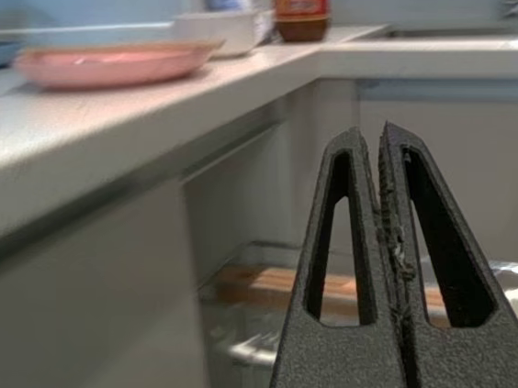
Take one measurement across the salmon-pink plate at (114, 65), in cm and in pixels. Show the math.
Physical span ≈ 16.9 cm
Opposite edges: (19, 70), (206, 61)
Apparent span = √((206 − 19)² + (70 − 61)²) = 187 px
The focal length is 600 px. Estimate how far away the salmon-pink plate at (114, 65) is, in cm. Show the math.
Depth = focal length × physical span ÷ apparent span = 600 × 16.9 ÷ 187 = 54.2 cm
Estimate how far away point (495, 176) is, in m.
0.831
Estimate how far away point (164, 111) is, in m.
0.470
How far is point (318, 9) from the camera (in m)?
0.888
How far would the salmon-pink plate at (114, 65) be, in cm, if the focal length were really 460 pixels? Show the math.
Depth = focal length × physical span ÷ apparent span = 460 × 16.9 ÷ 187 = 41.6 cm
